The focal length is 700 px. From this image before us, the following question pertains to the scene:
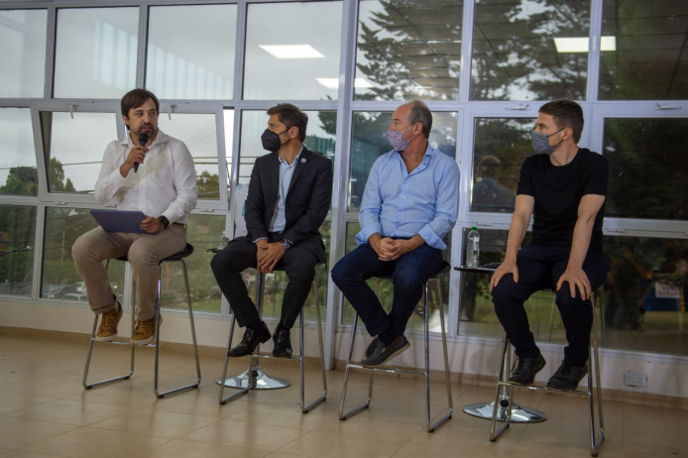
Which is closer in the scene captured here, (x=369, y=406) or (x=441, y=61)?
(x=369, y=406)

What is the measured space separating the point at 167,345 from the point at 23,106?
221 centimetres

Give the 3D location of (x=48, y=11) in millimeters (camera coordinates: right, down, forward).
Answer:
(-2296, -1689, 5398)

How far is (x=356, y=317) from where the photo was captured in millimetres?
3547

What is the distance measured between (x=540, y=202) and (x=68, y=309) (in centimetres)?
363

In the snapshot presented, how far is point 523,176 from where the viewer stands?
3.35 meters

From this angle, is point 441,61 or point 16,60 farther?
point 16,60

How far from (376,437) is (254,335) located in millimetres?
836

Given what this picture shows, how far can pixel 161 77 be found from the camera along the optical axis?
517 cm

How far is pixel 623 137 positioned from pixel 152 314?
292 cm

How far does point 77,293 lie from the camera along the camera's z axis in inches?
209

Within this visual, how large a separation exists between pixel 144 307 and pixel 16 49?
120 inches

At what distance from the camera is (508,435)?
3.17 metres

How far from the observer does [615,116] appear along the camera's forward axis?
4.19 meters

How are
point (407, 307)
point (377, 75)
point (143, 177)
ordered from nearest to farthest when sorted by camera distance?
1. point (407, 307)
2. point (143, 177)
3. point (377, 75)

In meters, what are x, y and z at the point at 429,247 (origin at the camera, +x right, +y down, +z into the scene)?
(0.42, 0.09, 3.39)

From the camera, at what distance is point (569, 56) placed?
4318mm

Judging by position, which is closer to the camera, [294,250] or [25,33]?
[294,250]

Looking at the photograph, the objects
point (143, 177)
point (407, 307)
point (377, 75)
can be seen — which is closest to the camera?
point (407, 307)

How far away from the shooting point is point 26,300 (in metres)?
5.37

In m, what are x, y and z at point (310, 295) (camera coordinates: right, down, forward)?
(-0.23, 0.46, 4.79)

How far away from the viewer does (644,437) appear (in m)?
3.25

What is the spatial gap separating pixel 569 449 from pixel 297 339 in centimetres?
220
